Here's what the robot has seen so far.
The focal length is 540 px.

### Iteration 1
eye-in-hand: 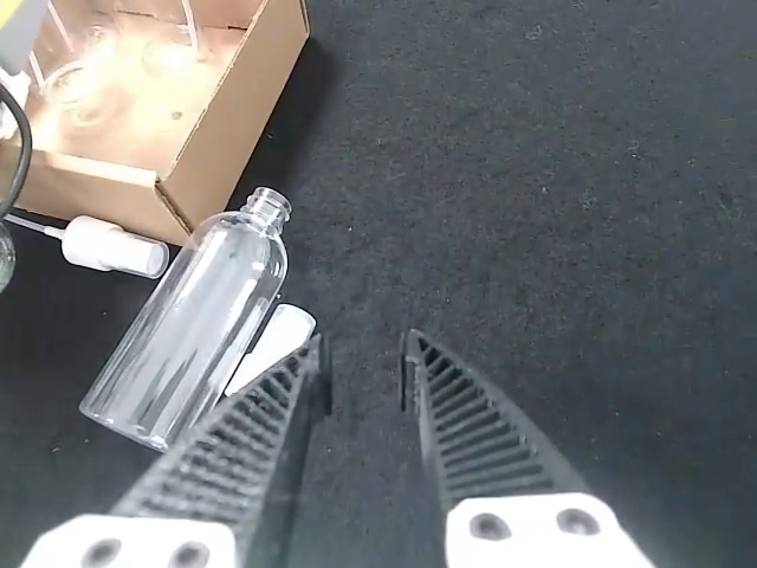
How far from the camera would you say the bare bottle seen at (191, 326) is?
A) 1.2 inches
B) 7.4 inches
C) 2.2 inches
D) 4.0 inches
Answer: B

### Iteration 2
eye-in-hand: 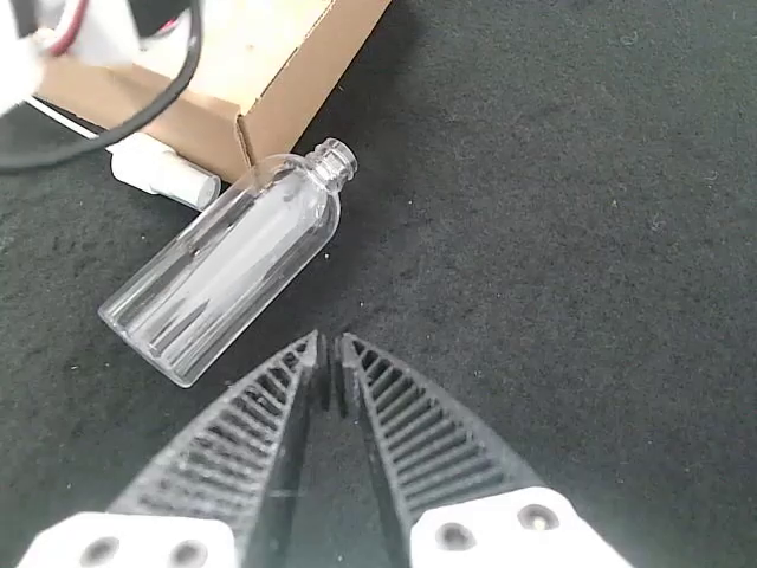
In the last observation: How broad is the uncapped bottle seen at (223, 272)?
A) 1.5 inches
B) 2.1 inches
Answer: A
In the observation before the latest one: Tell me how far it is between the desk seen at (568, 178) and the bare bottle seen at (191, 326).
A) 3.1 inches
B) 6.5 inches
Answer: B
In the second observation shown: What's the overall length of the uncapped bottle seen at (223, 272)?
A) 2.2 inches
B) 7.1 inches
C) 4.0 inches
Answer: C
